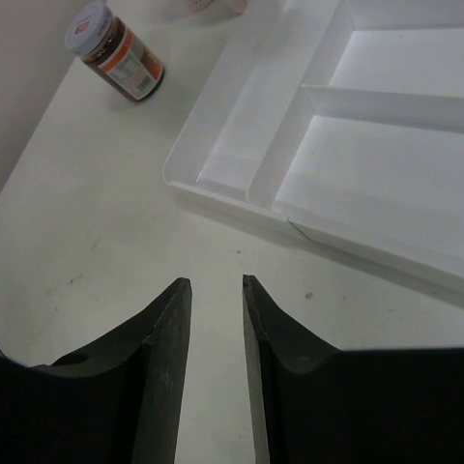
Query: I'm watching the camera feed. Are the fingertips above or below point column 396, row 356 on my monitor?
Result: above
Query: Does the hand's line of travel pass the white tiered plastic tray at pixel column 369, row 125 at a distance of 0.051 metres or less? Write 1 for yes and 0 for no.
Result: 0
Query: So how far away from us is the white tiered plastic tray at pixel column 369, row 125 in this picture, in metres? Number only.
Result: 0.277
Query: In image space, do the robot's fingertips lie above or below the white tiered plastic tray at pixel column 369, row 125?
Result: below
